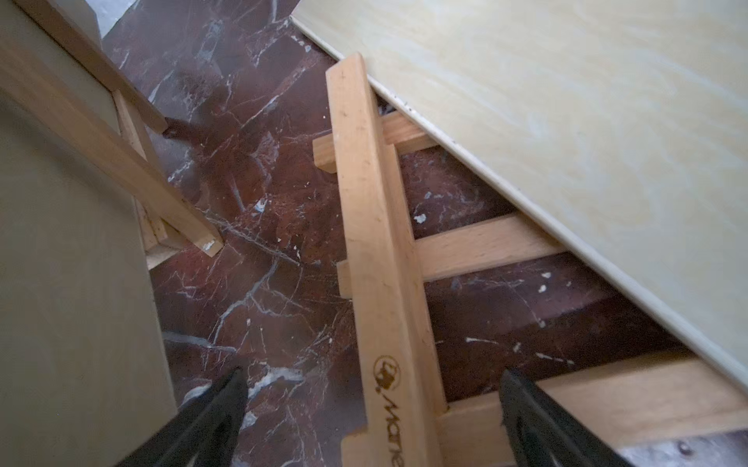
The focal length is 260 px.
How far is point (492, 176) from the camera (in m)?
0.124
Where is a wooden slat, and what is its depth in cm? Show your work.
Position in the image: (497, 242)
Edges: (485, 221), (494, 266)
Apparent size = √((494 - 485)² + (266 - 221)²) = 46 px
Actual size ≈ 2.1 cm
Distance from the camera = focal length × actual size / apparent size = 260 × 2.1 / 46 = 11.9 cm
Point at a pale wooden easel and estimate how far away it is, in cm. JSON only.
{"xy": [650, 397], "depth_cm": 8.9}
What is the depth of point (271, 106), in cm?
21.1
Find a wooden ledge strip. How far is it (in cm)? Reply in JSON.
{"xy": [403, 133], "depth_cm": 15.1}
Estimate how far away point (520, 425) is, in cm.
8.3
